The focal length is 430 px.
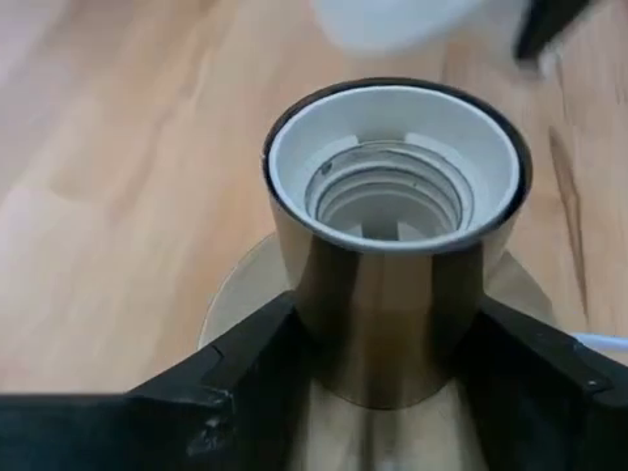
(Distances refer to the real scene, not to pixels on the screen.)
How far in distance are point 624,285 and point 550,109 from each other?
0.102m

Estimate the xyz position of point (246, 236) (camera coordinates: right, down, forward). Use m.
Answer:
(-0.028, 0.000, 0.183)

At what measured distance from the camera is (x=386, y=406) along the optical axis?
0.095m

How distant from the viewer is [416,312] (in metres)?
0.070

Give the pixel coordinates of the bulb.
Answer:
[389, 20]

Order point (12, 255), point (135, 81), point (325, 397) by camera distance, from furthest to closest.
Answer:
point (135, 81)
point (12, 255)
point (325, 397)

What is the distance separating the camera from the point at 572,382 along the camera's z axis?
0.060 meters

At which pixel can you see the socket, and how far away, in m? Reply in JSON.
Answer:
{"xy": [389, 249], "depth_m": 0.060}

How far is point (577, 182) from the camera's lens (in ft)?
0.631

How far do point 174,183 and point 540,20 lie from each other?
16.7 cm

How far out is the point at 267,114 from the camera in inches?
8.53

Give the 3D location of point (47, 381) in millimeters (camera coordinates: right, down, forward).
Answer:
(-95, 52, 158)

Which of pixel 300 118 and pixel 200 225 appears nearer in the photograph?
pixel 300 118

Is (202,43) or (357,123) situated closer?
(357,123)

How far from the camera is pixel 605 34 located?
24.7cm

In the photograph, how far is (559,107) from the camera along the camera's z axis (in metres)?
0.217

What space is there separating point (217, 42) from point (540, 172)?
0.616ft

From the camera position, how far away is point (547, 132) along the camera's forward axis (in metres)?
0.208
